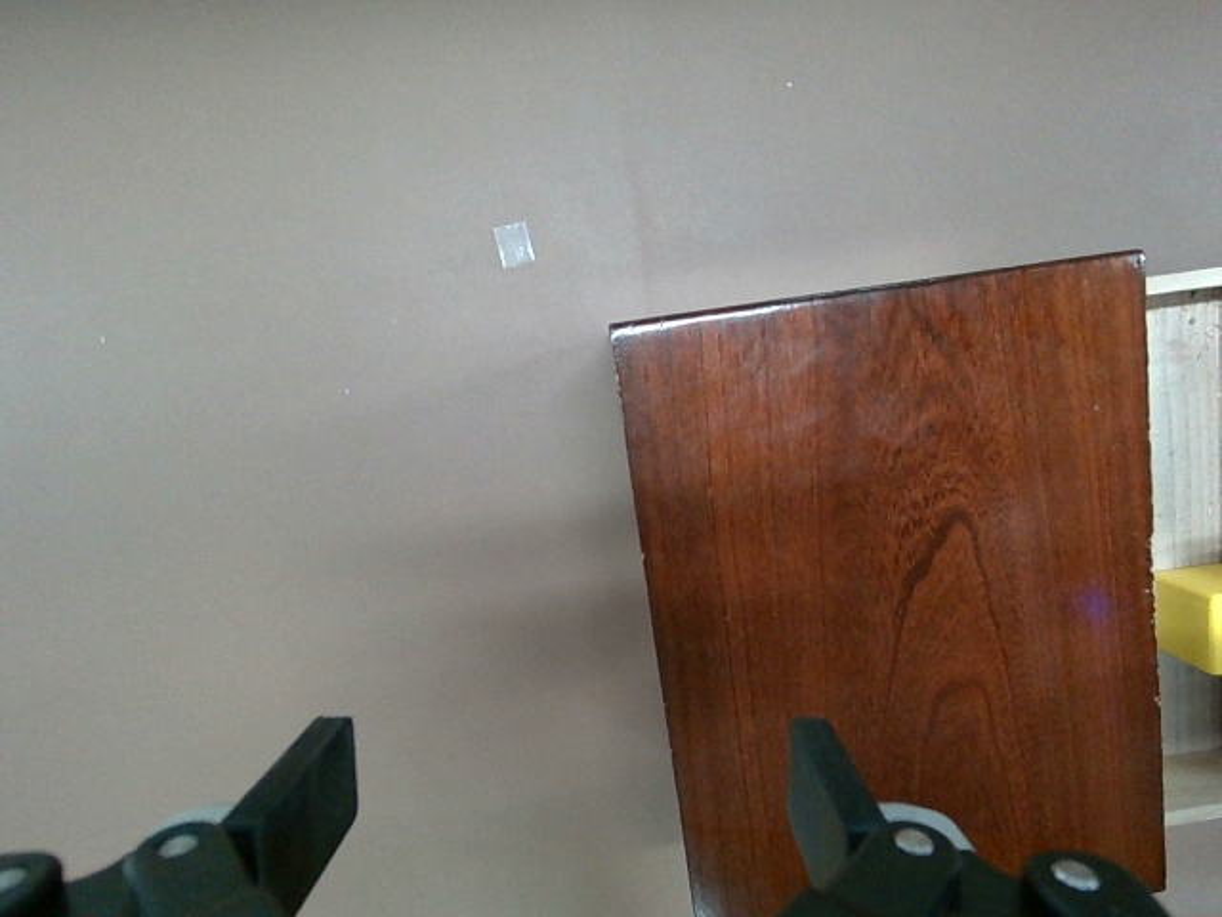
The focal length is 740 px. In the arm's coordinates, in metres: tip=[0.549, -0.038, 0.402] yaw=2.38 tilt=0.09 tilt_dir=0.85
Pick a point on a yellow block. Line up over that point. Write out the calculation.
Yellow block: at (1190, 591)
Going straight down, the gripper lands at: (601, 457)
Offset right in the picture ≈ 0.344 m
Offset up in the picture ≈ -0.063 m
Picture right, in the arm's axes = (cos(yaw), sin(yaw)) = (cos(2.38), sin(2.38)) = (-0.724, 0.690)
Picture up, in the arm's axes = (-sin(yaw), cos(yaw)) = (-0.690, -0.724)
Move = offset right · picture right + offset up · picture up = 0.344 · (-0.724, 0.690) + (-0.063) · (-0.690, -0.724) = (-0.206, 0.283) m
Target = tip + move = (0.549, -0.038) + (-0.206, 0.283) = (0.343, 0.245) m
Distance to move = √((-0.206)² + 0.283²) = 0.350 m
Lined up to begin with (within 0.02 m)? 0.350 ≥ 0.02, so no
